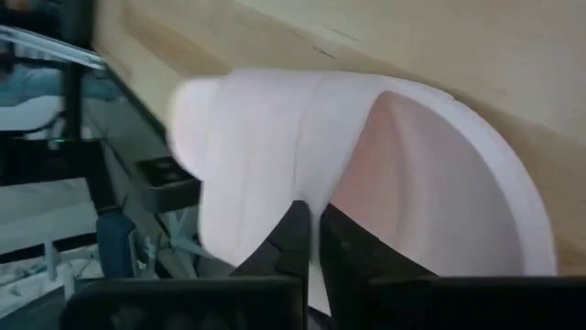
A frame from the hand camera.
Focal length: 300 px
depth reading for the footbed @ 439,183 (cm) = 13
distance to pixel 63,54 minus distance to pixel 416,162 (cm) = 32
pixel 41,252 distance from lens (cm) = 212
